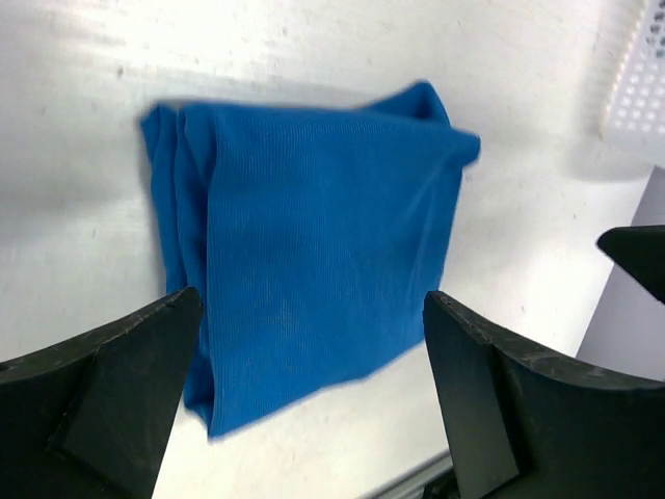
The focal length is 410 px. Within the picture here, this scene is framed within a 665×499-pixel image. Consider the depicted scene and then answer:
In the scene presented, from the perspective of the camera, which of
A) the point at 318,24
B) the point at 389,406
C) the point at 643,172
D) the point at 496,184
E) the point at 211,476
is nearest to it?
the point at 318,24

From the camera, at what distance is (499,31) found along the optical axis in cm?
28.9

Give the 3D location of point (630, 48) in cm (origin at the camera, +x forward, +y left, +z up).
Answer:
(39.4, -29.8, 20.0)

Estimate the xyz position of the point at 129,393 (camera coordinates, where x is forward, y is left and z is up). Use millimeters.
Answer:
(98, 47, -34)

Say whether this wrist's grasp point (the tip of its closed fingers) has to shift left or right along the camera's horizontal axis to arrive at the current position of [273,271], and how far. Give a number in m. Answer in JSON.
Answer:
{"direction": "left", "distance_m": 0.020}

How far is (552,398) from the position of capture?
2.52 inches

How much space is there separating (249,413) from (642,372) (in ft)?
2.281

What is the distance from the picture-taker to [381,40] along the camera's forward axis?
0.237 m

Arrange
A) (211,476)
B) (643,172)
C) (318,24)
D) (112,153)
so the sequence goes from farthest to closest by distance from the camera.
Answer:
(643,172) > (211,476) > (318,24) > (112,153)

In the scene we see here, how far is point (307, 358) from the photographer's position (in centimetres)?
23.6

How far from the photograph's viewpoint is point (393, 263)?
0.259m

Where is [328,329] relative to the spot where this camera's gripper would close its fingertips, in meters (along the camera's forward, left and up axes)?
(0.091, -0.008, -0.028)

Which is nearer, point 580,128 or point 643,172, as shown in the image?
point 580,128

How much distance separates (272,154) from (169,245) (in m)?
0.068

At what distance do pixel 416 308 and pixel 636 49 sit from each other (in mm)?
346

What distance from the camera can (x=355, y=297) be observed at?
0.247 m

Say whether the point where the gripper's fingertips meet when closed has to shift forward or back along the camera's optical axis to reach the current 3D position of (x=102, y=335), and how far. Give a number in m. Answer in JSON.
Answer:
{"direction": "back", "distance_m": 0.052}

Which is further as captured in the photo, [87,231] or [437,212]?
[437,212]

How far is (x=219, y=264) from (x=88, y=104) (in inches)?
3.40

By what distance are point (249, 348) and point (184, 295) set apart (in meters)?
0.084

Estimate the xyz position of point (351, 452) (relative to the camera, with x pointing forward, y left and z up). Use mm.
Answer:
(388, -26, -190)

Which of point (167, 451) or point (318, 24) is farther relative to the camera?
point (167, 451)

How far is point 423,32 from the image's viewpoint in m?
0.252

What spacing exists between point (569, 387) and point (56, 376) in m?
0.086

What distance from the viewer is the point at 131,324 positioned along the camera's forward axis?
0.345 feet

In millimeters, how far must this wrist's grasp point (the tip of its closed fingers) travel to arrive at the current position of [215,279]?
63

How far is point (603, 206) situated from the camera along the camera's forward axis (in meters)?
0.509
